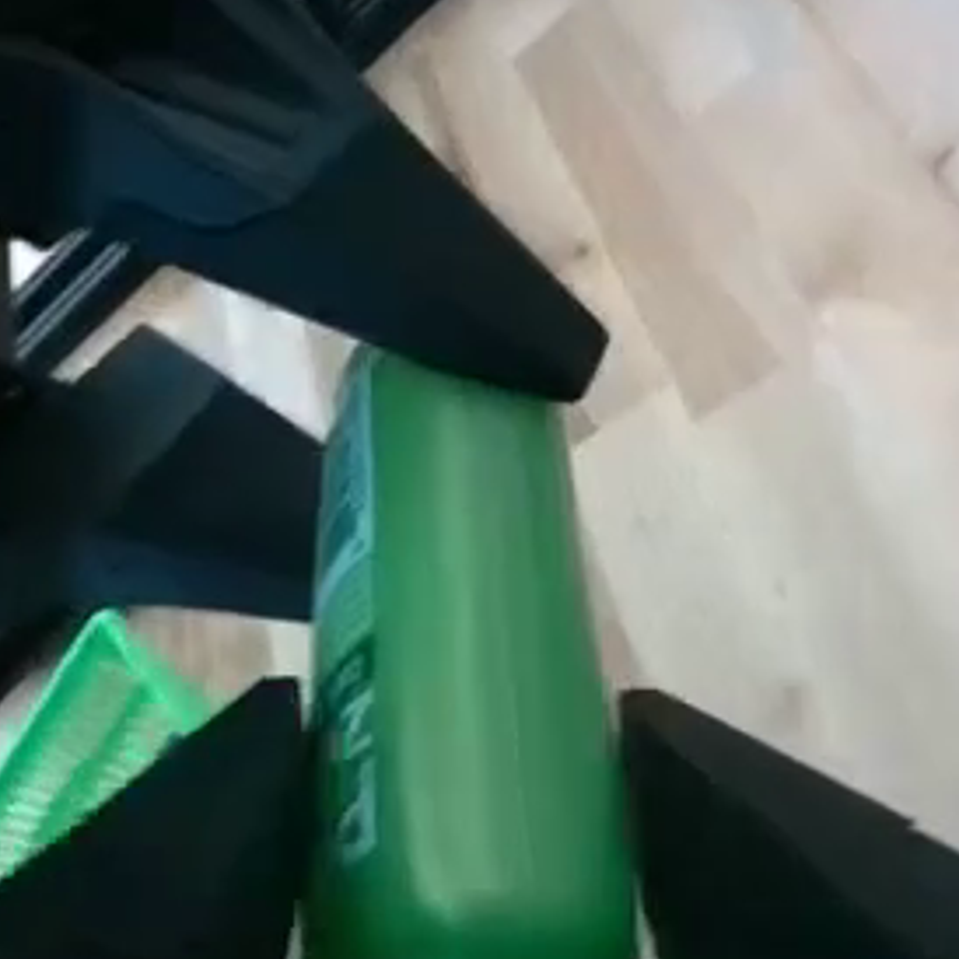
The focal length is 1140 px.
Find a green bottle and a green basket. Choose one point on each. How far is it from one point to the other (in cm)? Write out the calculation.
Green bottle: pixel (470, 911), depth: about 7.9 cm
Green basket: pixel (120, 708), depth: about 41.7 cm
Offset across the image: about 10.3 cm
Depth offset = 41.7 - 7.9 = 33.8 cm
Total distance = sqrt(offset across the image^2 + depth offset^2) = sqrt(10.3^2 + 33.8^2) = 35.3 cm
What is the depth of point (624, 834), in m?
0.088
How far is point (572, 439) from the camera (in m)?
0.359
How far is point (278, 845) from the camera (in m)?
0.086
